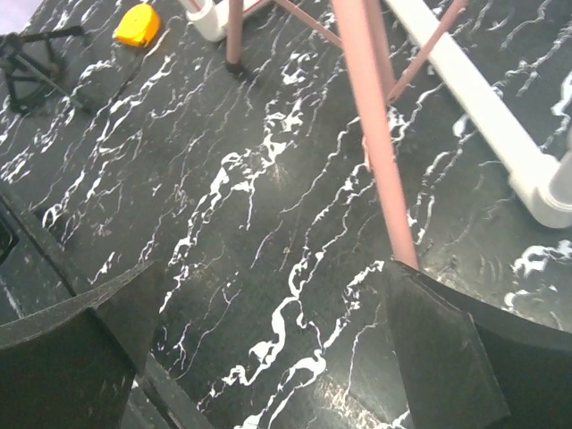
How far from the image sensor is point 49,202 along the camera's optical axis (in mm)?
512

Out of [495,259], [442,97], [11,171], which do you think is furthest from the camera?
[11,171]

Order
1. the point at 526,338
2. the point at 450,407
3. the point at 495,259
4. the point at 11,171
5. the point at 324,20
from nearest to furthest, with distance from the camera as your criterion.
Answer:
the point at 526,338, the point at 450,407, the point at 495,259, the point at 324,20, the point at 11,171

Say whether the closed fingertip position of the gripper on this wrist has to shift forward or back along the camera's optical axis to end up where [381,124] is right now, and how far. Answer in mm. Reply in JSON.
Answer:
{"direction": "forward", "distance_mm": 45}

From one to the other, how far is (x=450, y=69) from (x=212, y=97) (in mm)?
259

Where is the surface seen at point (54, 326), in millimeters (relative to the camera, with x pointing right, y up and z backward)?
(-49, -24, -81)

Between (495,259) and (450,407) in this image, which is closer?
(450,407)

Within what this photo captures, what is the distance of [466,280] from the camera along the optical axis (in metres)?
0.297

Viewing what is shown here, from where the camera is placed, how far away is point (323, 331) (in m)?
0.324

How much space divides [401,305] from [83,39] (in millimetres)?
667

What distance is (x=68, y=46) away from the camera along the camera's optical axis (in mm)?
611

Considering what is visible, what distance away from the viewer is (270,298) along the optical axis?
35.1cm

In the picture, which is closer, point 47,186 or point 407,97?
point 407,97

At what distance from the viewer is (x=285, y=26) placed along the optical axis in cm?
44.8

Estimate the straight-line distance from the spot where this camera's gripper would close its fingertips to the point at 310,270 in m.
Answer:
0.201

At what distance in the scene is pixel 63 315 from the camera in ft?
0.288

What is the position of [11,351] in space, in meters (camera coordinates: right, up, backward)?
(-0.046, -0.023, -0.063)

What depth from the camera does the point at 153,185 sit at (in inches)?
17.68

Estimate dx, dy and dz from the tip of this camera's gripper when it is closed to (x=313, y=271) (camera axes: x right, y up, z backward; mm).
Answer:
(29, -30, -195)

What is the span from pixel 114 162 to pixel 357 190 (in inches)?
12.39

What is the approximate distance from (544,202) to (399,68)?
18.9 cm

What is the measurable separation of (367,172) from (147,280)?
0.262 meters

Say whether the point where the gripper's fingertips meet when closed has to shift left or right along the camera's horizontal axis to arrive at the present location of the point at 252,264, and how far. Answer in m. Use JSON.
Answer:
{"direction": "left", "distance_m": 0.027}

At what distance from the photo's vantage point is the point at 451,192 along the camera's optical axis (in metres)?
0.321

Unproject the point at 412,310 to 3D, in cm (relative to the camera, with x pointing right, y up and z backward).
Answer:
(3.8, -2.9, -11.6)

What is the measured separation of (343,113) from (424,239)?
0.147 meters

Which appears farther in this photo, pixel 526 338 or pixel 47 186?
pixel 47 186
